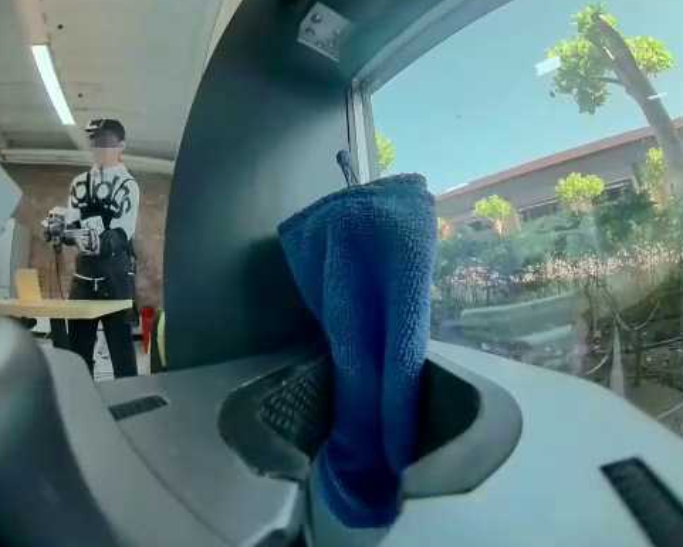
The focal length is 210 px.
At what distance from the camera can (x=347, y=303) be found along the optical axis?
81mm

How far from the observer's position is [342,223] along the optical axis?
0.262 ft

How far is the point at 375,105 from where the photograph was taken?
0.161m

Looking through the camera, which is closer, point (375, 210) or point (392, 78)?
point (375, 210)

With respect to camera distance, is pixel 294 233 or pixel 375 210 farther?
pixel 294 233

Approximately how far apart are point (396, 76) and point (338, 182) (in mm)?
121

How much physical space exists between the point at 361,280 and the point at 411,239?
0.077 feet

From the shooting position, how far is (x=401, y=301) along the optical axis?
0.073 m

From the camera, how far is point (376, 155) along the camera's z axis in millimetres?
165

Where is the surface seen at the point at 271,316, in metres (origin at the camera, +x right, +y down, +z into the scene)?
(-0.038, 0.024, 0.119)

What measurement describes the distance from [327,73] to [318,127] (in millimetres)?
65

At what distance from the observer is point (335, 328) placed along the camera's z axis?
84 millimetres

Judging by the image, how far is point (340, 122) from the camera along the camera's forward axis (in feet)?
0.486

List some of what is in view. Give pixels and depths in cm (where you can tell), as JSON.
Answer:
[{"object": "cloth", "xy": [368, 304], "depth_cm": 7.9}, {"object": "person", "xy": [100, 246]}, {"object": "glass", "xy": [602, 233]}]

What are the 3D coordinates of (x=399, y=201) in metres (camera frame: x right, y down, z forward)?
(0.021, -0.027, 0.075)

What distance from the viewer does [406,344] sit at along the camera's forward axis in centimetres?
7.4

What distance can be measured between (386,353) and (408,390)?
0.72 inches
